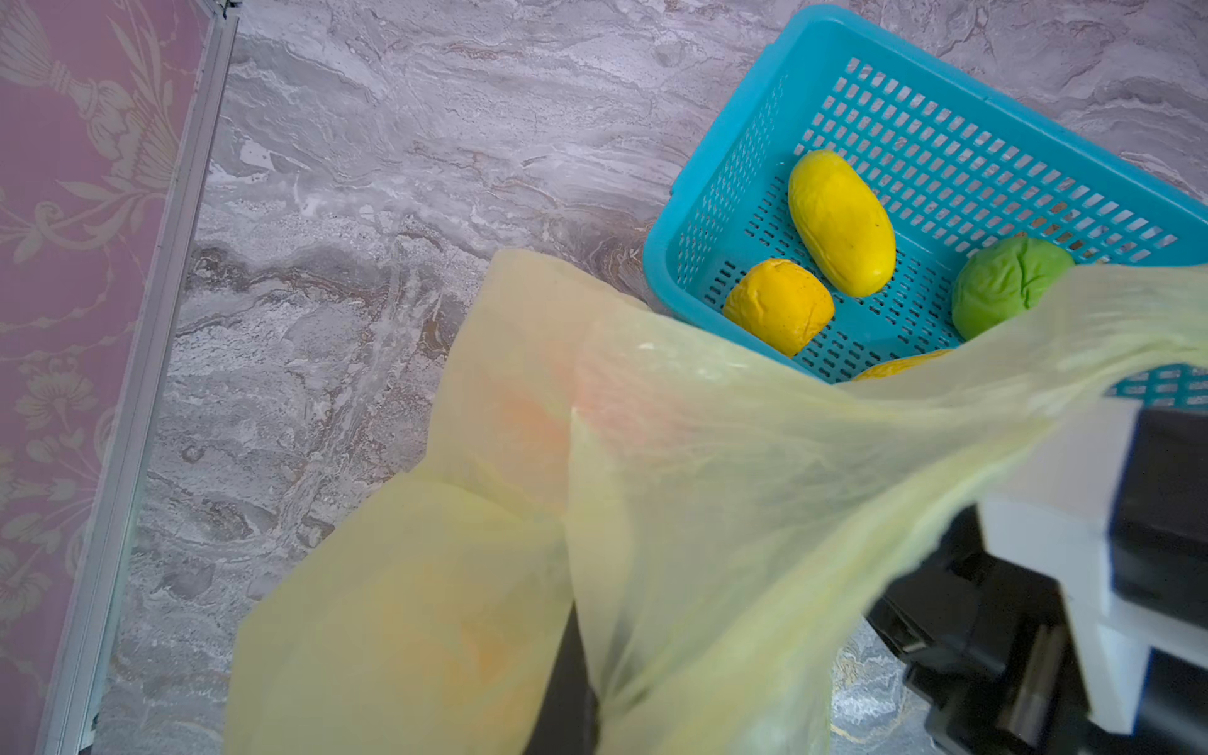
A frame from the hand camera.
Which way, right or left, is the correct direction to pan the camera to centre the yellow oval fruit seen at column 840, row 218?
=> Right.
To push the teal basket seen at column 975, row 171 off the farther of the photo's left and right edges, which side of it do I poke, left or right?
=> Right.
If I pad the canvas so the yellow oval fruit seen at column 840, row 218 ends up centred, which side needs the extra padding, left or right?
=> Right.
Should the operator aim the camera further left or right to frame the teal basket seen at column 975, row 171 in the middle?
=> Right.
